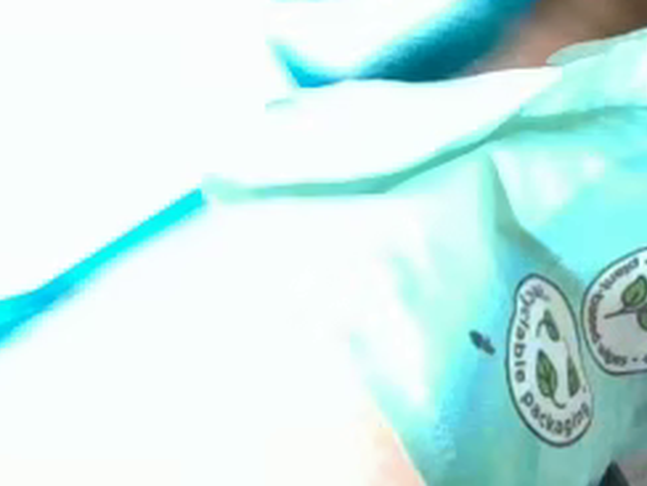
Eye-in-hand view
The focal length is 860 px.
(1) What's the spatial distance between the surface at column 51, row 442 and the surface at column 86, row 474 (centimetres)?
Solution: Somewhere around 0.8 cm.
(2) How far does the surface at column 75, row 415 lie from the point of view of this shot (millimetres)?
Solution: The depth is 168 mm.
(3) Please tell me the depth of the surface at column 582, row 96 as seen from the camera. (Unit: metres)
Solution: Its depth is about 0.117 m.
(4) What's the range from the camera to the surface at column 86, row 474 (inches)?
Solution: Approximately 6.7 in.
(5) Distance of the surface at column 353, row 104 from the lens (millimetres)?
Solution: Its depth is about 126 mm.
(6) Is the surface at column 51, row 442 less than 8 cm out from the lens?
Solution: No
